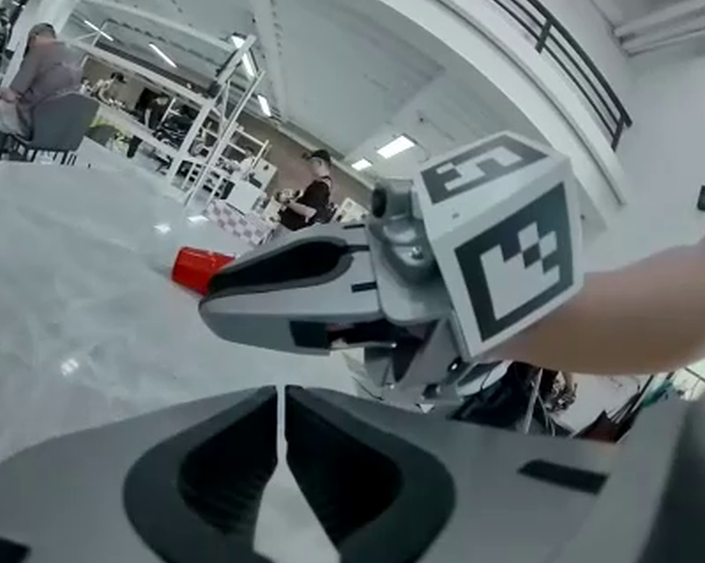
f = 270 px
far object the surface at (124, 348) vs the surface at (499, 293) = the surface at (124, 348)
the surface at (393, 219) range from camera = 146 mm
Euclidean the surface at (377, 66)–the surface at (124, 348) = 3241 mm
camera range to the surface at (377, 66) = 2373 mm
the surface at (297, 431) observed depth = 93 mm
camera depth of the surface at (444, 124) = 2885 mm
the surface at (294, 48) depth value = 2608 mm
